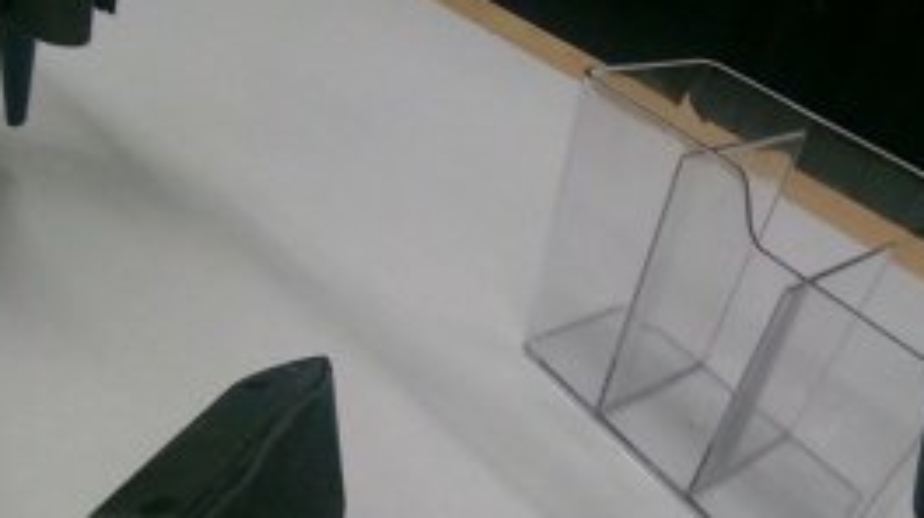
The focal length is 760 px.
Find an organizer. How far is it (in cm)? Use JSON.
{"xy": [771, 271], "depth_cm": 18.5}
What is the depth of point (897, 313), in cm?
22.5
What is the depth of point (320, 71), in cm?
42.4
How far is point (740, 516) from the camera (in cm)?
22.0
